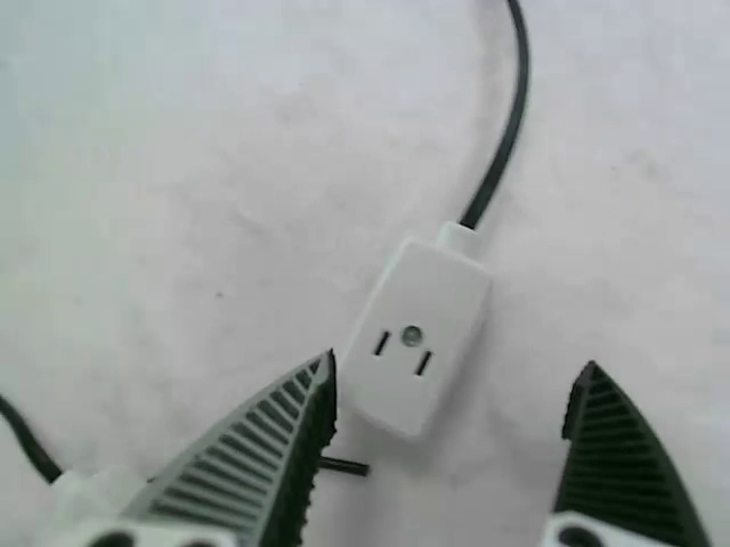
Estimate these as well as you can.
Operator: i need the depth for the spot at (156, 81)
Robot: Roughly 18.5 centimetres.
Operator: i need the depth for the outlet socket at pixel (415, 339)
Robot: Roughly 13.4 centimetres.
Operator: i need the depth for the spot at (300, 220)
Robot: Roughly 16.7 centimetres.
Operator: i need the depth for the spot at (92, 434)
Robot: Roughly 17.2 centimetres.
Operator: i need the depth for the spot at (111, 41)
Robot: Roughly 19.2 centimetres.
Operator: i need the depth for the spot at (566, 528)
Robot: Roughly 7.4 centimetres.
